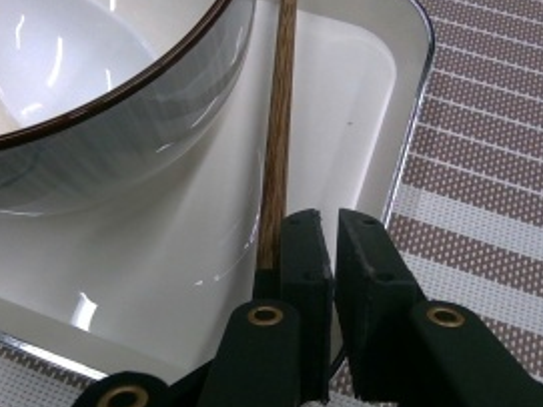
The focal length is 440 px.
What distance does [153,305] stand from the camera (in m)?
0.13

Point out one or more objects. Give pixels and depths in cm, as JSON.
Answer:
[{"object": "bowl", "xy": [47, 87], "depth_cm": 12.5}, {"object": "wooden chopstick", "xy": [279, 127], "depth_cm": 14.5}, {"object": "white square plate", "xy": [167, 277], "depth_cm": 13.0}]

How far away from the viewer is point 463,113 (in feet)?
0.50

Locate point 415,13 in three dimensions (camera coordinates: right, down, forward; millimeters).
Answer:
(49, -65, 148)

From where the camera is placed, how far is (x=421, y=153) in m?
0.15

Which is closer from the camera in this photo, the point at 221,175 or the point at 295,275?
the point at 295,275

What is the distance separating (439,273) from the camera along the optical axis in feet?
0.42

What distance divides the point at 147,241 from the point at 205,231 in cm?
1.8

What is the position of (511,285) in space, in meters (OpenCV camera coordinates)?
(0.073, 0.025, 0.127)

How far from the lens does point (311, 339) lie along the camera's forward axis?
7.7cm

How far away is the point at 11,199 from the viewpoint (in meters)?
0.09

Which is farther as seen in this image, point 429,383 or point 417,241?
point 417,241

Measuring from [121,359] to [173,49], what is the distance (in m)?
0.09

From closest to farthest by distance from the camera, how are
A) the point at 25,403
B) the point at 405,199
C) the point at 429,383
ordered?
the point at 429,383 → the point at 25,403 → the point at 405,199

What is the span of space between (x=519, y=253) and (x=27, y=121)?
150 millimetres

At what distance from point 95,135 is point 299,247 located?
43 millimetres

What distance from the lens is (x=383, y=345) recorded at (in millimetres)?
75

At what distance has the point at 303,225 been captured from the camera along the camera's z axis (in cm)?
9.4
